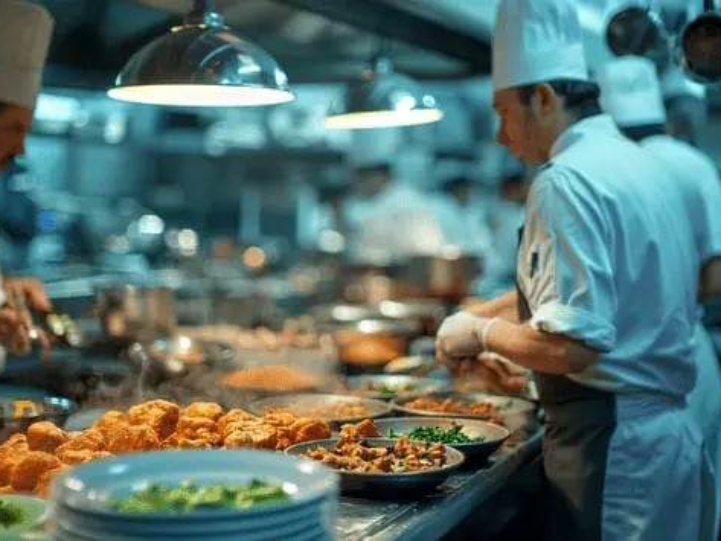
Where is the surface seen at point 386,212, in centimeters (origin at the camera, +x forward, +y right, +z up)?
(930, 23, 51)

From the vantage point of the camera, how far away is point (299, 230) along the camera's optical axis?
1234 centimetres

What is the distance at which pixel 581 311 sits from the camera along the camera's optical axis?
2815mm

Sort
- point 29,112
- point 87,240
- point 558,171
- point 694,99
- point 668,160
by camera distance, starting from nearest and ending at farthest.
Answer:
point 558,171 → point 29,112 → point 668,160 → point 694,99 → point 87,240

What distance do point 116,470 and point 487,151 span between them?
408 inches

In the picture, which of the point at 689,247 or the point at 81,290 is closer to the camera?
the point at 689,247

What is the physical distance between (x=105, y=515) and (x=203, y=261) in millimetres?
6347

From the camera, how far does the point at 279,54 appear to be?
15.6 feet

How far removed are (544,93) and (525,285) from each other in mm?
575

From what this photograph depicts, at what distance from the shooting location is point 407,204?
9358mm

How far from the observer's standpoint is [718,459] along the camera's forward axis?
15.2 feet

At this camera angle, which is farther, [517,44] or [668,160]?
[668,160]

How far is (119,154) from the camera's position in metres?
11.4

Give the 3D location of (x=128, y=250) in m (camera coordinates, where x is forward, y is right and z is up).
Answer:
(9.09, -1.98, 0.17)

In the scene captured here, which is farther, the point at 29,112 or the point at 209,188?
the point at 209,188

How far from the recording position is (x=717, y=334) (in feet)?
18.3

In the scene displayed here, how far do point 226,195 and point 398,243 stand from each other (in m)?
3.42

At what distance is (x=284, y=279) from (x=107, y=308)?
157 inches

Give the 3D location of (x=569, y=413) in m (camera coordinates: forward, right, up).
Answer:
(3.06, 0.60, -0.41)

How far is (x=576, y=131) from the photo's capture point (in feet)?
10.3

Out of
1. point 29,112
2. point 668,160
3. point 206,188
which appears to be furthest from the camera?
point 206,188

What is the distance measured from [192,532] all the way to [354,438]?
3.58 ft

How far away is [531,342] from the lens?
9.49 ft
